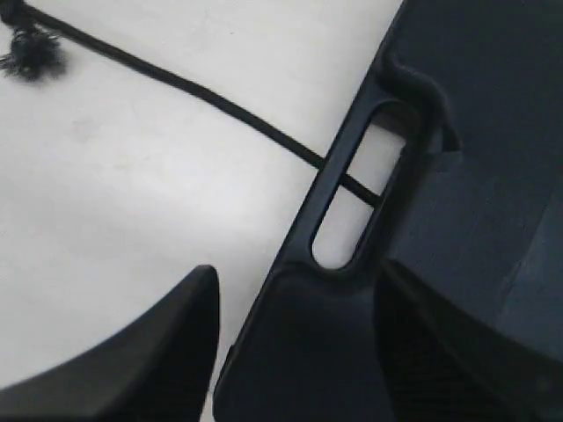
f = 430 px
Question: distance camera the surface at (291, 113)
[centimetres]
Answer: 27.8 centimetres

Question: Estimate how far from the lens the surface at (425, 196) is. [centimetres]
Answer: 21.0 centimetres

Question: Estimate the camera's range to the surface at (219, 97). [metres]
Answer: 0.280 metres

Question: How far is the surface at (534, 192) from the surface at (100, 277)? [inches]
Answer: 9.5 inches

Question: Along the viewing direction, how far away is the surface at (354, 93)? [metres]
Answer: 0.279 metres

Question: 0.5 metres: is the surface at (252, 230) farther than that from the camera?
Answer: No

